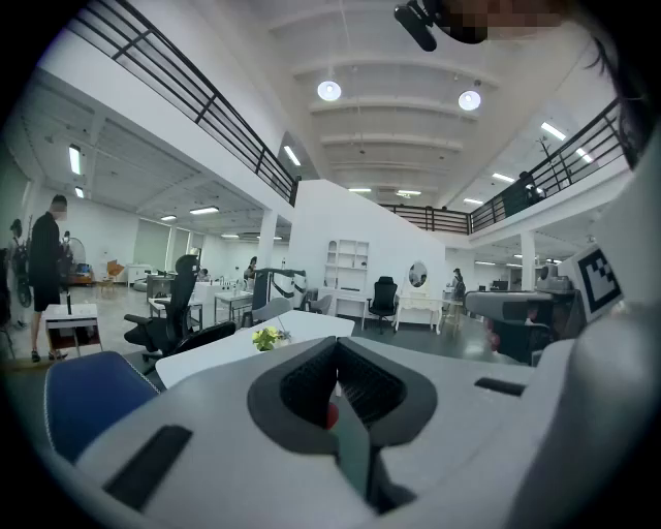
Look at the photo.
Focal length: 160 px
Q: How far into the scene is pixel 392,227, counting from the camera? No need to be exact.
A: about 347 cm
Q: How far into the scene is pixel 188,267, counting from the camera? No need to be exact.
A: about 100 cm
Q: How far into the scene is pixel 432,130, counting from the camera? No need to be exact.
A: about 365 cm
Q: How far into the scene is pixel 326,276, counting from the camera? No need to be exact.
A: about 356 cm
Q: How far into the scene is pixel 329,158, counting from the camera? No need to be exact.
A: about 589 cm
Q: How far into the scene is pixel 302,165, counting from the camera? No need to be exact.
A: about 509 cm
